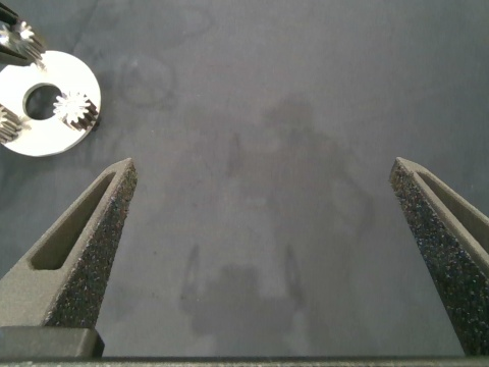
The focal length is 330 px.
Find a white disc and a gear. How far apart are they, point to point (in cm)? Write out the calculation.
White disc: at (46, 138), depth ~ 39.8 cm
Gear: at (75, 110), depth ~ 37.8 cm
Difference across the image ~ 5.4 cm
Depth difference = 39.8 - 37.8 = 2.0 cm
Straight-line distance = sqrt(difference across the image**2 + depth difference**2) = sqrt(5.4**2 + 2.0**2) = 5.8 cm
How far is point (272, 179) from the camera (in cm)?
39.4
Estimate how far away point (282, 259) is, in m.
0.374
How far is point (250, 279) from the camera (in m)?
0.369
